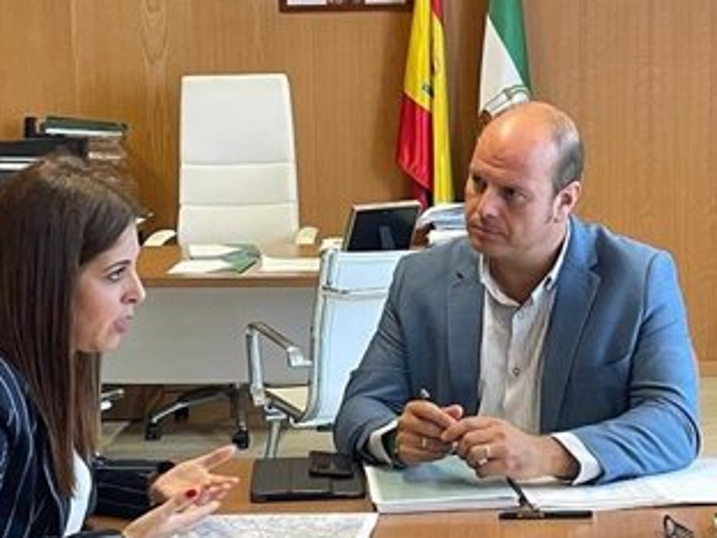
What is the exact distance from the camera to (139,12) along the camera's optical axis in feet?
24.4

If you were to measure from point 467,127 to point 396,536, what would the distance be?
5.02 m

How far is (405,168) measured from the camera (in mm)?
7299

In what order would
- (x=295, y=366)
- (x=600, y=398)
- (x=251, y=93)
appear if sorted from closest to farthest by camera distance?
1. (x=600, y=398)
2. (x=295, y=366)
3. (x=251, y=93)

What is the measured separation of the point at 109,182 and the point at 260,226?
4230 millimetres

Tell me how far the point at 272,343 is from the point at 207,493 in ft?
9.97

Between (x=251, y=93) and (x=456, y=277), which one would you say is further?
(x=251, y=93)

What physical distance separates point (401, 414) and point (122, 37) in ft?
15.4

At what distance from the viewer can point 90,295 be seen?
96.7 inches

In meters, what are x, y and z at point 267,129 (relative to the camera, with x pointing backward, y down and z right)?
(-6.77, -0.53, -0.35)

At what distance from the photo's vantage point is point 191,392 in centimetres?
684

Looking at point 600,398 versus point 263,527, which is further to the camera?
point 600,398

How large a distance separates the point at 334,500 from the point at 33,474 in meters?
0.57

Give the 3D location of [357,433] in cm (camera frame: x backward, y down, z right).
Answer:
(-303, 28, 0)

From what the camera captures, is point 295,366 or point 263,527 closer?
point 263,527

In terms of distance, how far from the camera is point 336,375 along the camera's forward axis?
16.3 feet

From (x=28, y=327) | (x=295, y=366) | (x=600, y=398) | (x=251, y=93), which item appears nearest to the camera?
(x=28, y=327)

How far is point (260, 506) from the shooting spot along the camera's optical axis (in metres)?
2.77

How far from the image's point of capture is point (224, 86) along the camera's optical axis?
6800 mm

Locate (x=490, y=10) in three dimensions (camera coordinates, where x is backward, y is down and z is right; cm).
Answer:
(-717, -105, 54)

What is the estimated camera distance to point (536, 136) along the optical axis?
312 centimetres

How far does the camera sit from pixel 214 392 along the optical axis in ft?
22.2

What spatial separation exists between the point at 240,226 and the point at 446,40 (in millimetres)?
1325
